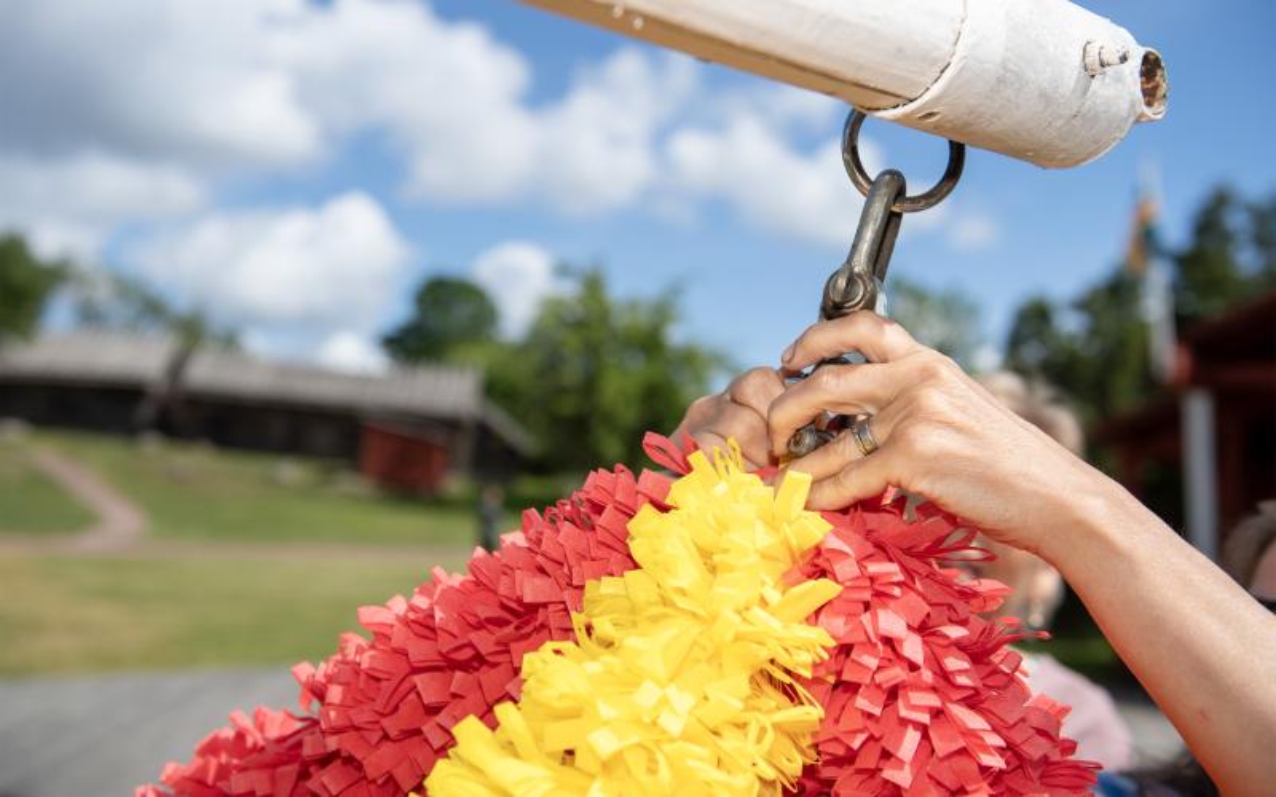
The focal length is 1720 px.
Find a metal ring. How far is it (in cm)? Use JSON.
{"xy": [905, 200], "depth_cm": 61.7}
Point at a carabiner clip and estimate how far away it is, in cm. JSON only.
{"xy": [868, 252], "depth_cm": 61.8}
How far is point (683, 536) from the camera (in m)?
0.588
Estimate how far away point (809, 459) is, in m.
0.607
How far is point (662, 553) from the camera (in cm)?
58.4
